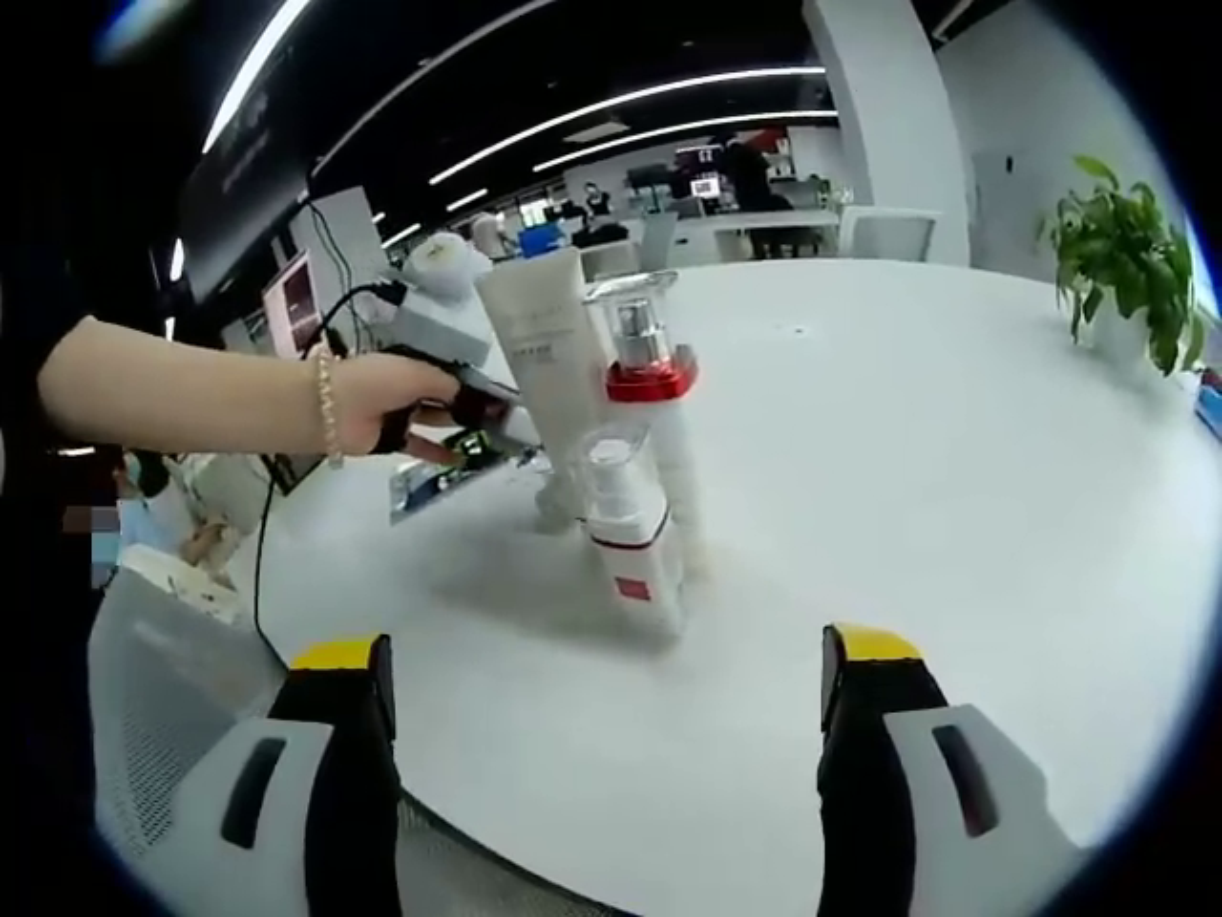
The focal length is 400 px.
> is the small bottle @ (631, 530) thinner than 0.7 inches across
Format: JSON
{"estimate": false}
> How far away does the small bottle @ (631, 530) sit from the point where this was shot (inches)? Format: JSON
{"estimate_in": 6.0}
